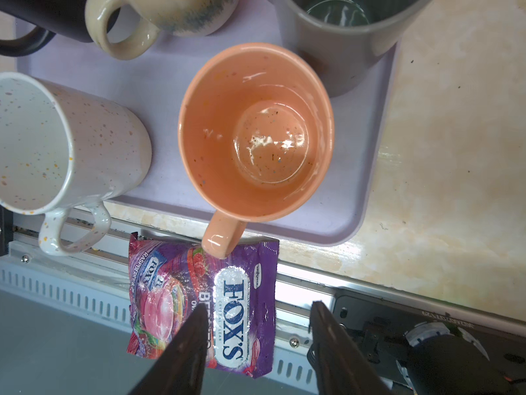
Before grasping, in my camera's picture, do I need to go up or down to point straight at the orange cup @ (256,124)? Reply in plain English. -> That's a move up.
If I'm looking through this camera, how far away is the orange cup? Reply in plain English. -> I'd say 7.7 in.
